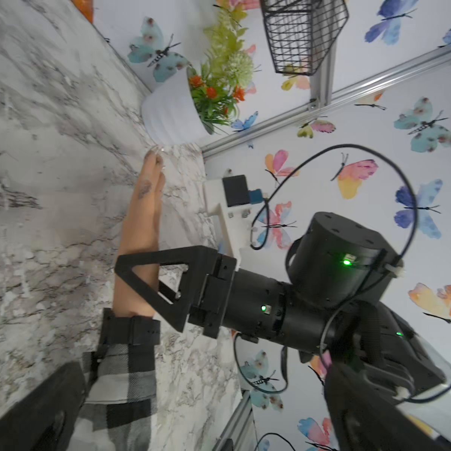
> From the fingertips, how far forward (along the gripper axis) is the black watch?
Only counting the approach direction, the black watch is forward of the fingertip plane by 8.7 centimeters.
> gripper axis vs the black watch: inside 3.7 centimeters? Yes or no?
No.
